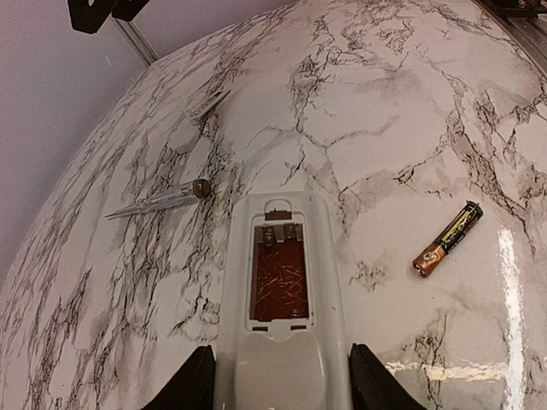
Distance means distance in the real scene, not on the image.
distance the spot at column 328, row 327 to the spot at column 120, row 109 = 58 cm
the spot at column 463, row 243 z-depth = 11 cm
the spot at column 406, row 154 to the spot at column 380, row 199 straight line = 4 cm
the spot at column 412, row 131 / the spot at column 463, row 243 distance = 8 cm
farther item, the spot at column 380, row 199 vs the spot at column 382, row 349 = the spot at column 380, row 199
